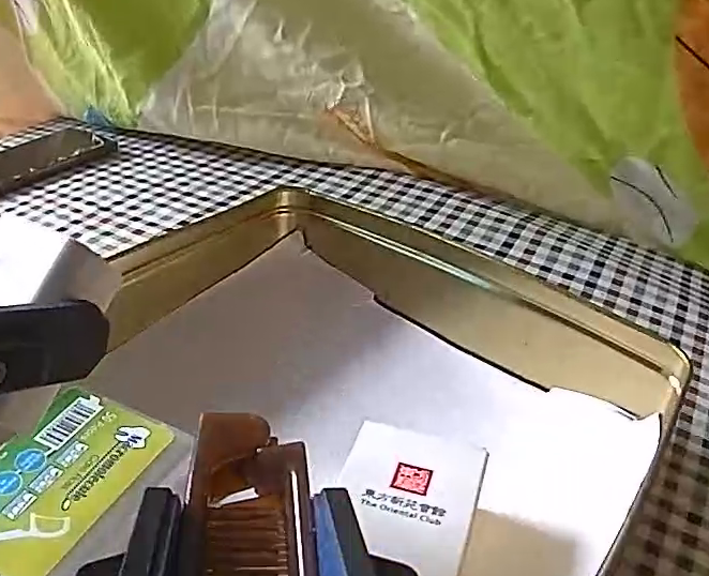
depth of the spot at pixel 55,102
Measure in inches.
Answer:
21.3 in
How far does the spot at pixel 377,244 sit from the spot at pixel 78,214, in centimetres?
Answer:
20.6 cm
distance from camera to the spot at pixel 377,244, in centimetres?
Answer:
29.5 cm
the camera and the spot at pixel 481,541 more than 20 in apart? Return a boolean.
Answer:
false
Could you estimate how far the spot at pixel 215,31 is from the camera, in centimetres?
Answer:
44.4 cm
